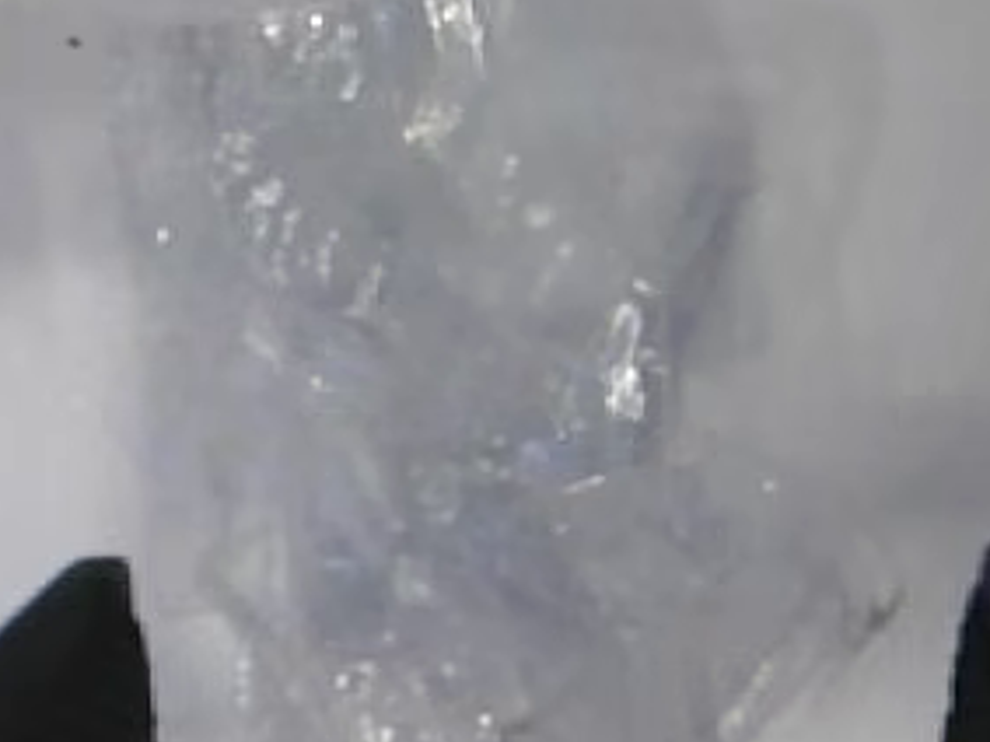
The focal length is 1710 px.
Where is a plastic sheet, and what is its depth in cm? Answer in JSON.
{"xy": [484, 603], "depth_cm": 15.9}
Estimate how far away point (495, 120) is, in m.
0.154
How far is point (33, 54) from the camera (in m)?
0.157
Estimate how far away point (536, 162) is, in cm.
15.4
